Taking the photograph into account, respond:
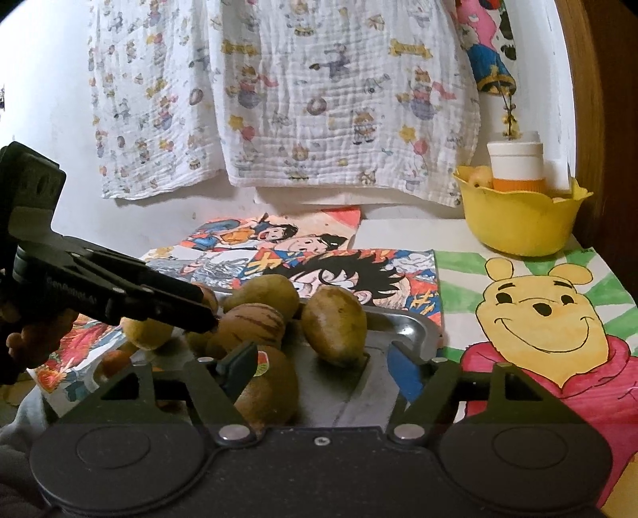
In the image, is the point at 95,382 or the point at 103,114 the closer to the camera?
the point at 95,382

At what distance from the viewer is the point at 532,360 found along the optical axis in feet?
0.64

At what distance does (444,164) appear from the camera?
439 mm

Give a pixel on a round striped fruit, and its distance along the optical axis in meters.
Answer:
(247, 325), 0.214 meters

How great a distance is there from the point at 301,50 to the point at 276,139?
0.583 feet

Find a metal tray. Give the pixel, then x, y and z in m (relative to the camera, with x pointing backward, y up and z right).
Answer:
(415, 331), at (-0.248, -0.049, 0.080)

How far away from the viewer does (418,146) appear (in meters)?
0.44

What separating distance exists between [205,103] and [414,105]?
16.05 inches

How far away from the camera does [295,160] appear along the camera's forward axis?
1.688 ft

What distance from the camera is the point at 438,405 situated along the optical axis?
0.215ft

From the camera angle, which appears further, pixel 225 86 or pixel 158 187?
pixel 158 187

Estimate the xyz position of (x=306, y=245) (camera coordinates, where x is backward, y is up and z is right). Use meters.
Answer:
(-0.487, 0.048, -0.028)

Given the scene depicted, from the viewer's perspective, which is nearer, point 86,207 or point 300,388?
point 300,388

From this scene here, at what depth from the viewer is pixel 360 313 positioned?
0.749 feet

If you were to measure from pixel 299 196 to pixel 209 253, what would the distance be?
202 millimetres

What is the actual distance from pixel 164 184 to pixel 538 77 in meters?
0.84

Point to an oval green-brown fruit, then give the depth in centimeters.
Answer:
(335,331), 21.6 centimeters

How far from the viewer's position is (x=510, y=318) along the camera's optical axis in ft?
0.81

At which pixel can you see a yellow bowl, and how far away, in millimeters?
(518, 223), 302 millimeters

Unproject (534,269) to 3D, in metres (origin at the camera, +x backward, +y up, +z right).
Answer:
(-0.313, 0.007, 0.269)

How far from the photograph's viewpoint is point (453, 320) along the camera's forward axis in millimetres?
258
